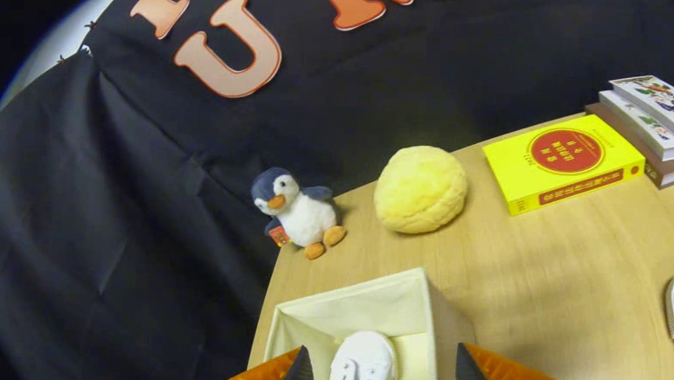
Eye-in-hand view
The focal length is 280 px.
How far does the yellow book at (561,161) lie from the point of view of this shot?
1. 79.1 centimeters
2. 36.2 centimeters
2
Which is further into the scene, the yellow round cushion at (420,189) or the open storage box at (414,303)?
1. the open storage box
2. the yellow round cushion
2
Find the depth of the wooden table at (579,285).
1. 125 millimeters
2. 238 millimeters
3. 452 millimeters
2
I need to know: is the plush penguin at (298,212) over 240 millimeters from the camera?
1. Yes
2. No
1
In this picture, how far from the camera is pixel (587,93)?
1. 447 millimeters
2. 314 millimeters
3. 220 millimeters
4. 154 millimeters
1
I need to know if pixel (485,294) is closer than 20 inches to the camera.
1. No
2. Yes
2
